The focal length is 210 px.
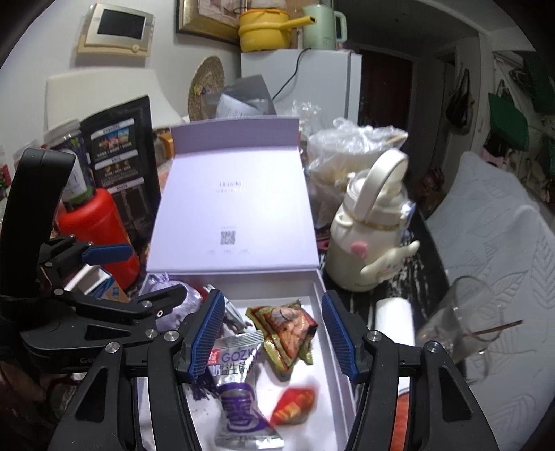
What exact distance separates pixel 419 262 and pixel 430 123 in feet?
9.783

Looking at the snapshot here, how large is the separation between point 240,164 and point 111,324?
294 millimetres

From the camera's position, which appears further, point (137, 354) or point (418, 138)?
point (418, 138)

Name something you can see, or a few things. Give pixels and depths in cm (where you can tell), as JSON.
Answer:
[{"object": "green-orange snack packet", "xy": [288, 333], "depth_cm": 19.8}, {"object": "white roll", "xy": [395, 323], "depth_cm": 21.7}, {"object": "plastic bag", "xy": [347, 156], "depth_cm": 30.2}, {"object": "grey sofa", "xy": [503, 243]}, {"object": "silver GOZKY packet", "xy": [236, 382], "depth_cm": 15.0}, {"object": "glass cup", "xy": [461, 323]}]

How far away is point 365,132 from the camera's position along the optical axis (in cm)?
31.2

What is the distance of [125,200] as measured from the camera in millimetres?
295

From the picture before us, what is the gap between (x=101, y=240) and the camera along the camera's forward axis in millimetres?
224

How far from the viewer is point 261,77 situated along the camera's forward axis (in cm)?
37.7

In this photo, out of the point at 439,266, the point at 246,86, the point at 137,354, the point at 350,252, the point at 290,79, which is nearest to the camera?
the point at 137,354

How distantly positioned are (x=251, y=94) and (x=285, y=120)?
0.175 m

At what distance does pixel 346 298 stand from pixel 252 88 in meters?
0.465

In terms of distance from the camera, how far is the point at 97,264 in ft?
0.486

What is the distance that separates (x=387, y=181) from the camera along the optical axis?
20.7 cm

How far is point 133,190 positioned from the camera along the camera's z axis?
29.6cm

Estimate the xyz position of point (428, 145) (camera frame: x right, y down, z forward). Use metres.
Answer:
(2.135, -1.246, 2.158)

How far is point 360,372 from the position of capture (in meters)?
0.063

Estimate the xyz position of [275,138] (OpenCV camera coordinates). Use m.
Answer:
(0.004, -0.167, 0.339)

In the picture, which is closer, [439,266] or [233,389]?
[233,389]
